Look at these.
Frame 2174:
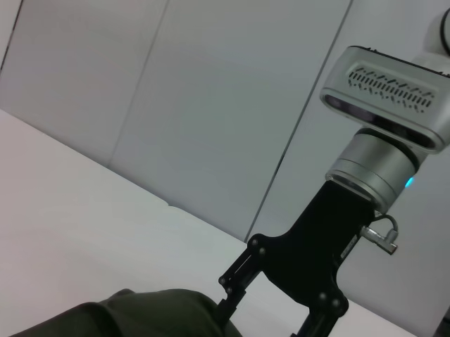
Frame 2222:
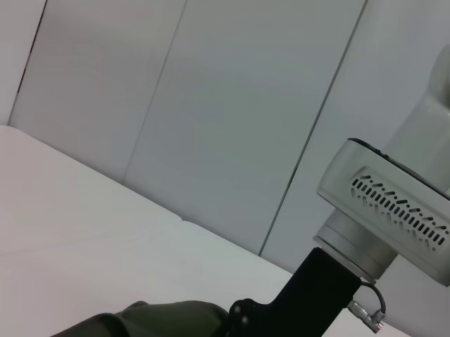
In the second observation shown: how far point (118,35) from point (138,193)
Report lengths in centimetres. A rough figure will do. They're about 38 cm apart.
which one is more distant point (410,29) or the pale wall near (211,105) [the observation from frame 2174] That's the pale wall near (211,105).
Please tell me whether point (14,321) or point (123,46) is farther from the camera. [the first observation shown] Point (123,46), I'd say.
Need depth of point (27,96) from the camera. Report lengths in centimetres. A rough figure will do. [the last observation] Looks like 114 cm.
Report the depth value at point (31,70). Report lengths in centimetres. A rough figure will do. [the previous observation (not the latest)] The depth is 109 cm.
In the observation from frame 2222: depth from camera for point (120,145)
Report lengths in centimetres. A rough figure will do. That's 105 cm.
